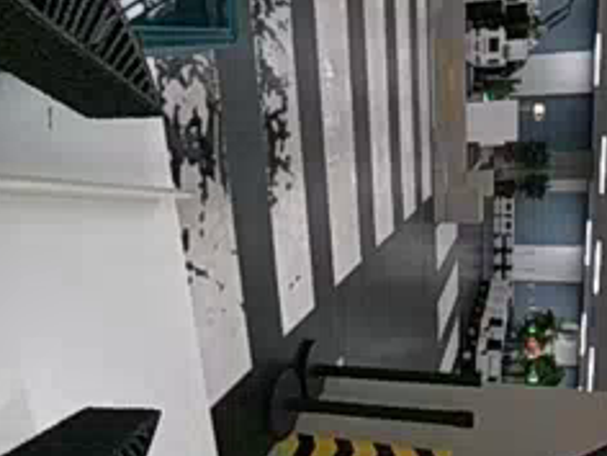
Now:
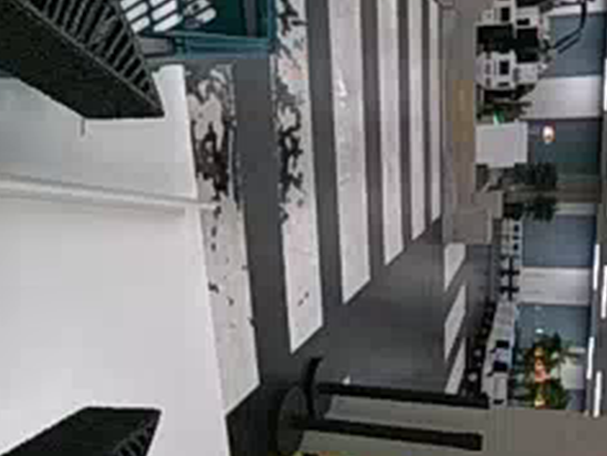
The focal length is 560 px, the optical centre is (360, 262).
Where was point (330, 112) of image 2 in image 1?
[317, 93]
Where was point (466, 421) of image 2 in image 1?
[457, 399]
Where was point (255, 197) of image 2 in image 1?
[242, 181]
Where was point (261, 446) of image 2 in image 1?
[255, 428]
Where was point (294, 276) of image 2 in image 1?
[284, 259]
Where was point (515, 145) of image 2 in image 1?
[506, 123]
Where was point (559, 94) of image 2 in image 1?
[549, 70]
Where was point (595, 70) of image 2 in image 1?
[586, 45]
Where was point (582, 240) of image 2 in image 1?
[575, 217]
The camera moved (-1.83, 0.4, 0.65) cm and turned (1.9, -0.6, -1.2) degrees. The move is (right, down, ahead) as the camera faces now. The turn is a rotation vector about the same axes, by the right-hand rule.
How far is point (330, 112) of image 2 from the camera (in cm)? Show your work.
In image 1: (317, 93)
Lens distortion: small
Without the rotation = (317, 93) rotated by (-1.9, 0.6, 1.2) degrees = (327, 112)
Parallax in x = 327 − 330 = -3 px, too small to triangulate
Depth by eye ≈ 297.8 cm
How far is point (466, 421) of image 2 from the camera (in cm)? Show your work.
In image 1: (457, 399)
Lens distortion: small
Without the rotation = (457, 399) rotated by (-1.9, 0.6, 1.2) degrees = (461, 421)
Parallax in x = 461 − 466 = -5 px, too small to triangulate
Depth by eye ≈ 292.9 cm
